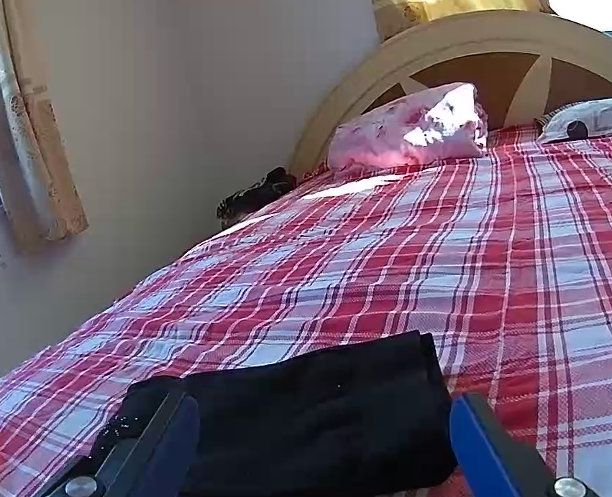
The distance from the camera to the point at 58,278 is 1.473 m.
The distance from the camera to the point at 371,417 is 0.269 m.
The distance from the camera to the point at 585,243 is 0.499 m.
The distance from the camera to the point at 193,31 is 2.091 m.
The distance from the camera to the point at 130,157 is 1.838 m.
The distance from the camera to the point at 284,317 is 0.546 m.
